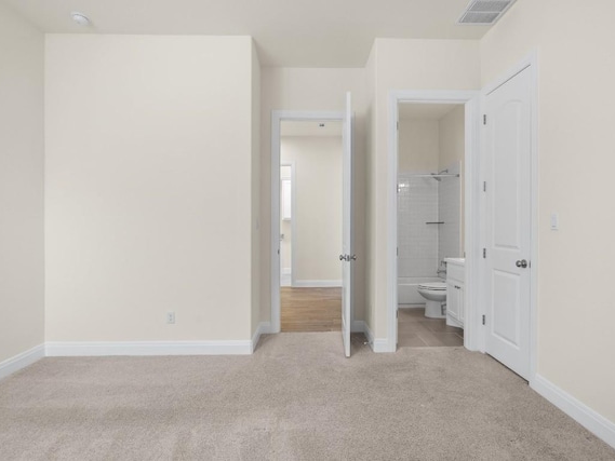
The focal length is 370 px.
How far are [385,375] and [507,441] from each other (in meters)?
0.97

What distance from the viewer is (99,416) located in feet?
7.15

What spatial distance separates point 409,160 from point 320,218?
2.06m

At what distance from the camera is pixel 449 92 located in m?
3.22

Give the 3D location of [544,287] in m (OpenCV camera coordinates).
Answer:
(1.55, 0.37, 2.38)

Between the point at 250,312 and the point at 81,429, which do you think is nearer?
the point at 81,429

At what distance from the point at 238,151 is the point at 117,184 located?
1072mm

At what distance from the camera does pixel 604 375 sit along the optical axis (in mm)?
1901

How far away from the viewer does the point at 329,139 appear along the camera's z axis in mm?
6836

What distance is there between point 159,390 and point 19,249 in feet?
5.23

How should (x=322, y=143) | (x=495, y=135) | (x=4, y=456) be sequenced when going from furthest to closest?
(x=322, y=143), (x=495, y=135), (x=4, y=456)

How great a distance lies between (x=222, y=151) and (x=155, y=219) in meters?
0.83

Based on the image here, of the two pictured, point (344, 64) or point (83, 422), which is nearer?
point (83, 422)

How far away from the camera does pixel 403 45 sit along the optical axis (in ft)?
10.6

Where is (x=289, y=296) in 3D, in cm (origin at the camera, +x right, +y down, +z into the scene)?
(-29, 106, 599)

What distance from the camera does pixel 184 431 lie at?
2.01 metres

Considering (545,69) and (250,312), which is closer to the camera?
(545,69)

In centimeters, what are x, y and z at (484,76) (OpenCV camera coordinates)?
(154, -134, 317)

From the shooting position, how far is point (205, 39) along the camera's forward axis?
3.24 m

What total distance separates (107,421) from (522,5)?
379cm

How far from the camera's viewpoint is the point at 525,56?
2.55 m

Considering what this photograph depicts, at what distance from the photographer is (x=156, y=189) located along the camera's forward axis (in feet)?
10.6

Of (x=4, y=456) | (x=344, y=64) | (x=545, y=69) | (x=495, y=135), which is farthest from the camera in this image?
(x=344, y=64)
